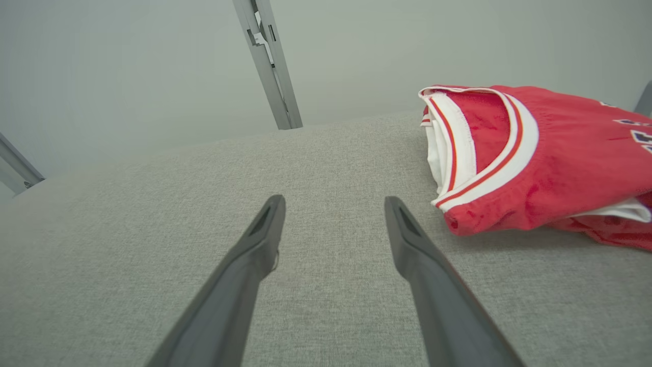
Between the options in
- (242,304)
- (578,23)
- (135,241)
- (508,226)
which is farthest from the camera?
(578,23)

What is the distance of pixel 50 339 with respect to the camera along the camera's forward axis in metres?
0.196

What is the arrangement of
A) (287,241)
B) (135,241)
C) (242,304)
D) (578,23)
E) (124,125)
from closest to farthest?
(242,304)
(287,241)
(135,241)
(578,23)
(124,125)

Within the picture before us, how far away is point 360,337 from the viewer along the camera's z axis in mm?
149

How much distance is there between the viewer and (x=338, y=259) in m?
0.192

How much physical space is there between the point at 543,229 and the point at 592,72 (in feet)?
2.198

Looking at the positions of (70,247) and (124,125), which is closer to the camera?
(70,247)

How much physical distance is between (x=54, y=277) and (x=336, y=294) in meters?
0.313

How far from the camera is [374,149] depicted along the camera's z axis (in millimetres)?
304

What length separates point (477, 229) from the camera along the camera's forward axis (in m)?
0.155

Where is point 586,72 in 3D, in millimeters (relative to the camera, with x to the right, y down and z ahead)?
(614, -258, 559)

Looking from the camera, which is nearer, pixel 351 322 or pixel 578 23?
pixel 351 322

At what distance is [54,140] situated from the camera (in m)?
0.772

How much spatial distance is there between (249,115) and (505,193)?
0.662 metres

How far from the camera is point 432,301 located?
0.219 ft

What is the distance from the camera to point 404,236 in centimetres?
8.6

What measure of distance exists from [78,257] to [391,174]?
0.359 metres

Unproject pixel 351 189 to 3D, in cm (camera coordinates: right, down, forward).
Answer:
(2.6, 0.8, 25.1)

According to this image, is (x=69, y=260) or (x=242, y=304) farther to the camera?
(x=69, y=260)

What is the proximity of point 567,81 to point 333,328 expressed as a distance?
785 millimetres

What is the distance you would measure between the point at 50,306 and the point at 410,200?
35.5cm

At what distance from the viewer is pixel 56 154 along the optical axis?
31.71 inches

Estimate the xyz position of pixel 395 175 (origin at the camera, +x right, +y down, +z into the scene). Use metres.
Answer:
(0.070, -0.006, 0.255)
